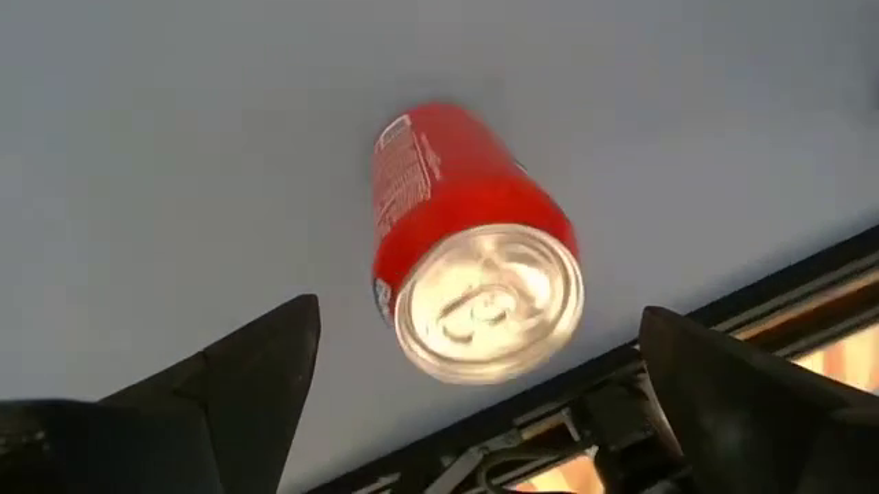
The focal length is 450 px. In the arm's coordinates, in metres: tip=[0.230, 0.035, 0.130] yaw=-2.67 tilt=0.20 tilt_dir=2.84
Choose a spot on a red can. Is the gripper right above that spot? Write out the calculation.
Red can: pixel (467, 297)
Going straight down, the gripper lands at: (477, 302)
Offset right in the image: about -0.002 m
Offset up in the image: about 0.002 m
Image right, in the arm's axes = (cos(yaw), sin(yaw)) = (cos(-2.67), sin(-2.67)) = (-0.891, -0.454)
Image up, in the arm's axes = (-sin(yaw), cos(yaw)) = (0.454, -0.891)
Move = offset right * image right + offset up * image up = -0.002 * (-0.891, -0.454) + 0.002 * (0.454, -0.891) = (0.003, -0.001) m
New position = tip + move = (0.230, 0.035) + (0.003, -0.001) = (0.233, 0.034) m
Length of the move = sqrt(0.003^2 + (-0.001)^2) = 0.003 m
Lined up (within 0.02 m)? 0.003 < 0.02, so yes
